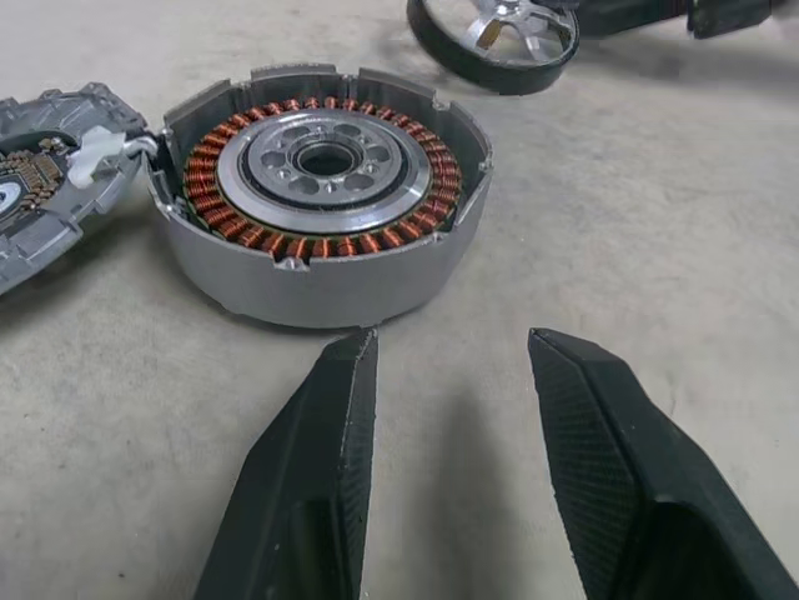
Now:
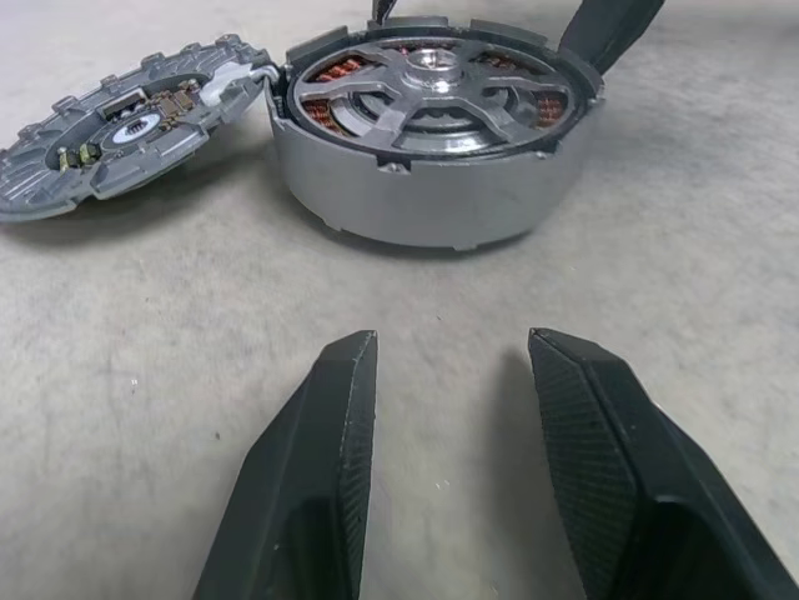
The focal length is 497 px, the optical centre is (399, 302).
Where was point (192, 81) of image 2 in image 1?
[56, 140]
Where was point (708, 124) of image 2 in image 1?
[589, 162]
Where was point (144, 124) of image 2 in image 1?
[2, 196]
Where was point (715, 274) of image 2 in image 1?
[601, 328]
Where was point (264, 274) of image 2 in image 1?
[160, 369]
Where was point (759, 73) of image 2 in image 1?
[630, 105]
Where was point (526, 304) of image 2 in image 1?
[431, 379]
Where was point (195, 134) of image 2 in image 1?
[66, 231]
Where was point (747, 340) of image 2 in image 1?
hidden
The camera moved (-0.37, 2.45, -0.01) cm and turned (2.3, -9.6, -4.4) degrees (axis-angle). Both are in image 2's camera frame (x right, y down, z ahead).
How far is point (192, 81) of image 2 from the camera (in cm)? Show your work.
Match in image 1: (56, 140)
Lens distortion: small
With the camera's turn undone = (56, 140) rotated by (-2.3, 9.6, 4.4) degrees = (181, 155)
Shift in y = 155 - 81 = 74 px
Pixels from centre = 155 - 302 = -147 px
Depth = (focal length * move down - pixels from centre * move ahead) / shift = (497 * 2.45 - (-147) * (-0.01)) / 74 = (1217.65 - 1.47) / 74 = 1216.18 / 74 = 16.4 cm
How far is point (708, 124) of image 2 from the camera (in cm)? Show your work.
Match in image 1: (589, 162)
Lens distortion: small
With the camera's turn undone = (589, 162) rotated by (-2.3, 9.6, 4.4) degrees = (700, 192)
Shift in y = 192 - 124 = 68 px
Pixels from centre = 192 - 302 = -110 px
Depth = (focal length * move down - pixels from centre * move ahead) / shift = (497 * 2.45 - (-110) * (-0.01)) / 68 = (1217.65 - 1.1) / 68 = 1216.55 / 68 = 17.9 cm
